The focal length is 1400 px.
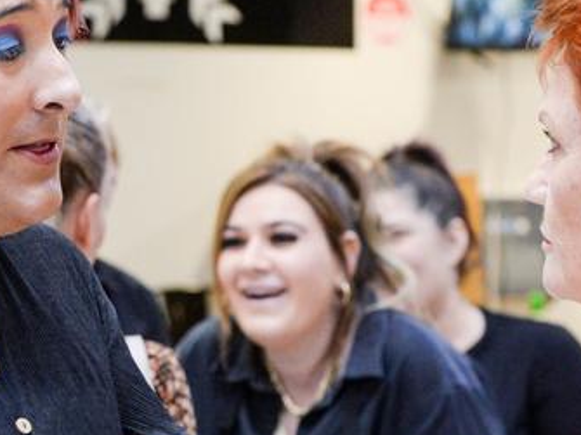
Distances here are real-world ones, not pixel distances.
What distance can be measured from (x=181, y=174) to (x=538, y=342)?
3.06 m

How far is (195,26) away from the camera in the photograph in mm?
6039

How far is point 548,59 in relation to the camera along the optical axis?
4.71ft

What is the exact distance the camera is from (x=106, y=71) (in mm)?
5935

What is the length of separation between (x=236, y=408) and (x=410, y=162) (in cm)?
129

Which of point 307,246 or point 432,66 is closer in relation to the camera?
point 307,246

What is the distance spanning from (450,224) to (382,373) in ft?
3.53

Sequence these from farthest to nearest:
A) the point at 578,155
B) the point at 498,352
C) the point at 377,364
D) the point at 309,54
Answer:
the point at 309,54 > the point at 498,352 > the point at 377,364 > the point at 578,155

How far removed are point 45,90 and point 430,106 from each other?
511cm

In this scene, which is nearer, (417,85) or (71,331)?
(71,331)

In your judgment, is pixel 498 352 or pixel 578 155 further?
pixel 498 352

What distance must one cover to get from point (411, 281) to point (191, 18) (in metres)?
3.18

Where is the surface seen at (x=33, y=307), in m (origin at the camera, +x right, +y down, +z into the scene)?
(-0.28, 0.10, 1.51)

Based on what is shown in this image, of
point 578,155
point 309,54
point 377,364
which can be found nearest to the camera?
point 578,155

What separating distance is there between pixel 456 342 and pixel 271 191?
717 millimetres

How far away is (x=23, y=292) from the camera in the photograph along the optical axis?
1.52m

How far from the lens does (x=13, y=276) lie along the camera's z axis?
1.53 m

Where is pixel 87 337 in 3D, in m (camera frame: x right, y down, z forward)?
(-0.23, 0.13, 1.55)

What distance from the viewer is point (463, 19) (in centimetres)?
634

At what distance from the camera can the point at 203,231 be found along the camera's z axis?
19.9ft

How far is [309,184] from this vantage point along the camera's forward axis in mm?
2914

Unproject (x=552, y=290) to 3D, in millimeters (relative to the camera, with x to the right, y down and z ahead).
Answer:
(283, 79, 1520)

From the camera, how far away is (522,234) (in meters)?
6.38
